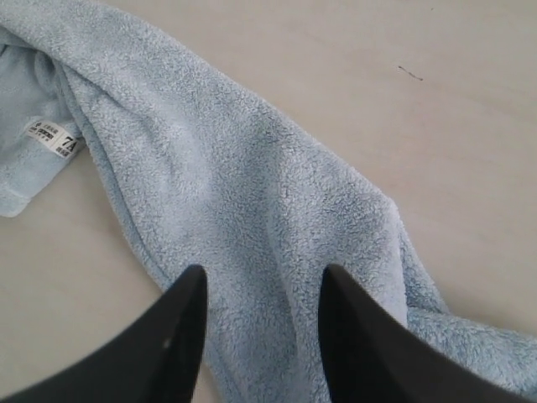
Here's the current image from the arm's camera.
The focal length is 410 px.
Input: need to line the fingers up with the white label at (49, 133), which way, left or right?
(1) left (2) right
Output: 1
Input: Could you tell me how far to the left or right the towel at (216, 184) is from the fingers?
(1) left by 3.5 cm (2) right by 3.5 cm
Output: 1
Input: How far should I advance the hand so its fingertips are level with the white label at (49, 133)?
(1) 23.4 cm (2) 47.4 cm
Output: 1
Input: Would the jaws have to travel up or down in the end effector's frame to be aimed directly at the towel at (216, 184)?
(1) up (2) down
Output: 2
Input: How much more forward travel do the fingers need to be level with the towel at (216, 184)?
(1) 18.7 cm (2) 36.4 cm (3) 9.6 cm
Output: 1
